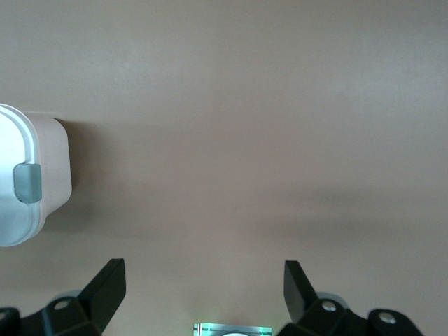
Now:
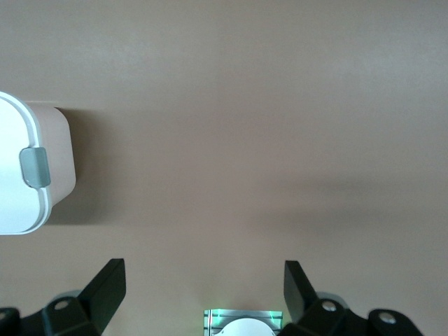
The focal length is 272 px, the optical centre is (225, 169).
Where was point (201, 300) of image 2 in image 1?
[191, 313]
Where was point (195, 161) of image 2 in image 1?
[190, 175]
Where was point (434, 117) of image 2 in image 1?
[424, 140]
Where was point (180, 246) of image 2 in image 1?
[172, 258]
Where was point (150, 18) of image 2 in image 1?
[151, 36]
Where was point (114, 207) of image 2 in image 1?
[108, 218]
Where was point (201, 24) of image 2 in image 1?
[199, 44]
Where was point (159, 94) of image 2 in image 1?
[156, 109]
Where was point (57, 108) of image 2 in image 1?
[57, 120]
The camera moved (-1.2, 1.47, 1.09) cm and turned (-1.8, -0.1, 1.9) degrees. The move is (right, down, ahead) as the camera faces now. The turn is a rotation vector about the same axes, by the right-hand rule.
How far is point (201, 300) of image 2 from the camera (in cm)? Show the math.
In image 1: (191, 313)
Lens distortion: small
Corrected for the turn = (191, 313) rotated by (1.8, 0.1, -1.9) degrees = (197, 303)
Disparity in x = 197 - 201 = -4 px, too small to triangulate
Depth: about 65.9 cm
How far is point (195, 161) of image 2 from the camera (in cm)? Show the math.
In image 1: (190, 175)
Lens distortion: small
Corrected for the turn = (190, 175) rotated by (1.8, 0.1, -1.9) degrees = (191, 168)
Disparity in y = 168 - 161 = 7 px, too small to triangulate
Depth: about 58.1 cm
